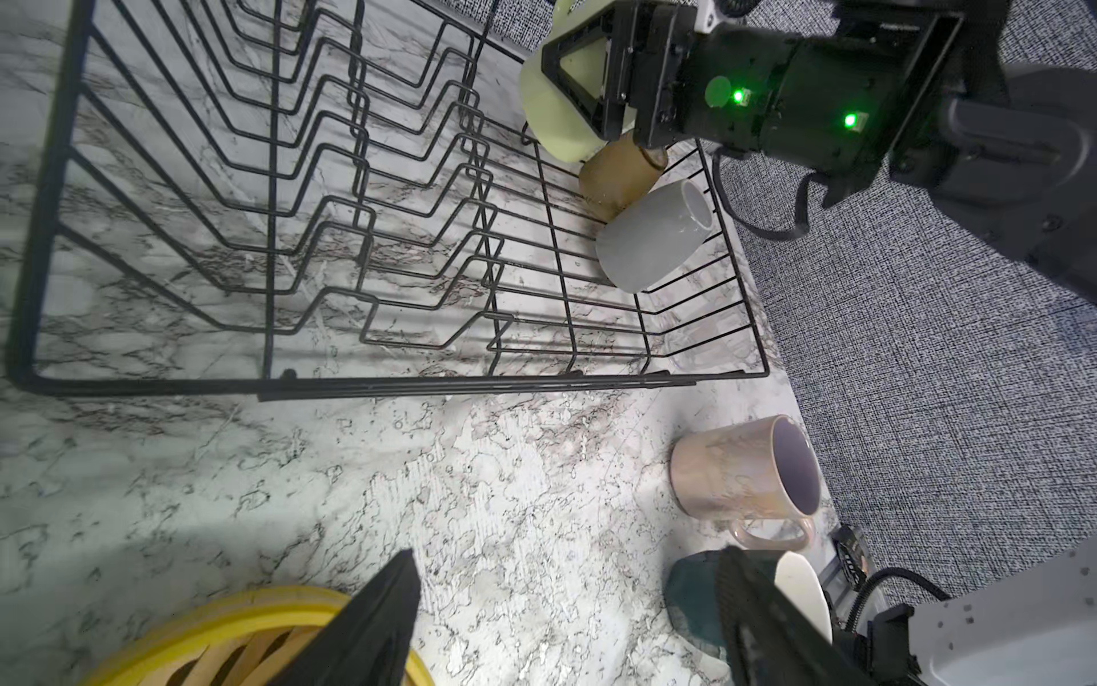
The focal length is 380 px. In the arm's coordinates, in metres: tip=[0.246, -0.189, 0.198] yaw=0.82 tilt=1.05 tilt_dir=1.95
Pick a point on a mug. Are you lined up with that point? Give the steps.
Mug: pixel (744, 473)
Spot straight below the gripper: (370, 556)
Error right in the picture ≈ 0.282 m
Error up in the picture ≈ 0.060 m
Picture right, in the arm's axes = (cos(yaw), sin(yaw)) = (cos(0.82), sin(0.82)) = (0.682, 0.731)
Picture up, in the arm's axes = (-sin(yaw), cos(yaw)) = (-0.731, 0.682)
Move = error right · picture right + error up · picture up = 0.282 · (0.682, 0.731) + 0.060 · (-0.731, 0.682) = (0.148, 0.247) m
Goal = tip + move = (0.246, -0.189) + (0.148, 0.247) = (0.394, 0.058) m
Distance to move = √(0.148² + 0.247²) = 0.288 m
Lined up (within 0.02 m)? 0.288 ≥ 0.02, so no
